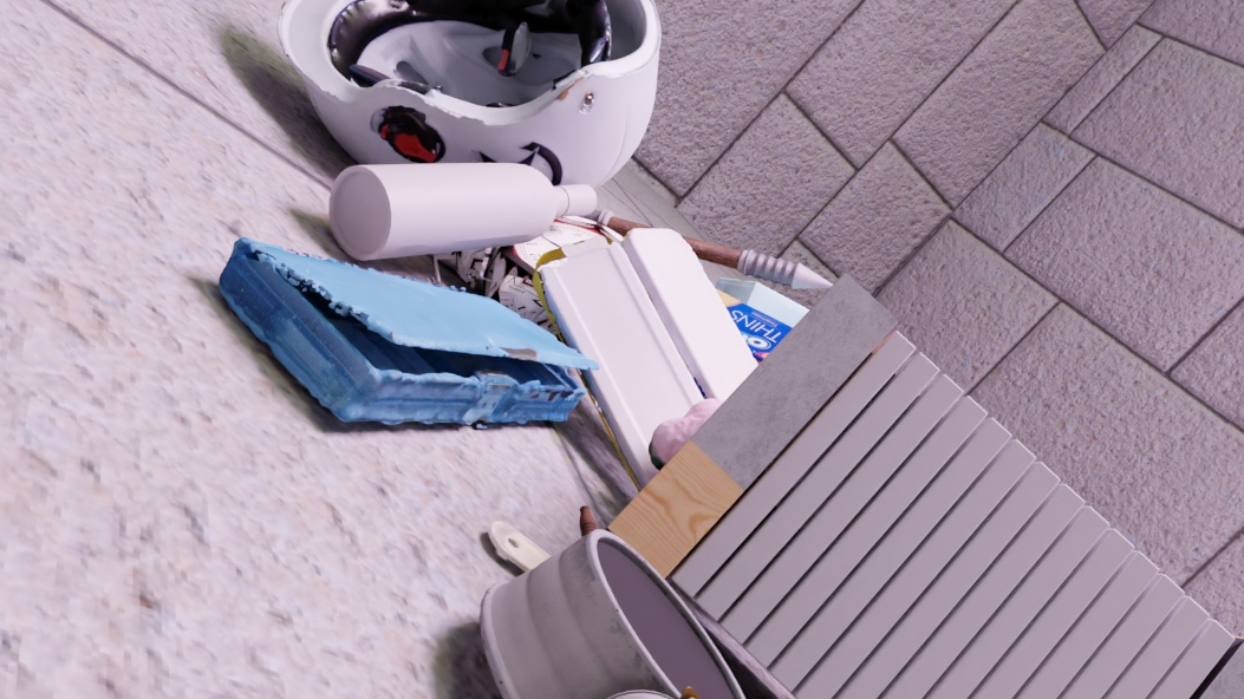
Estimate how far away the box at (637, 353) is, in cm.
66.6
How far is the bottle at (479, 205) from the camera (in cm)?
66.9
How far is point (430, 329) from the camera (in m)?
0.509
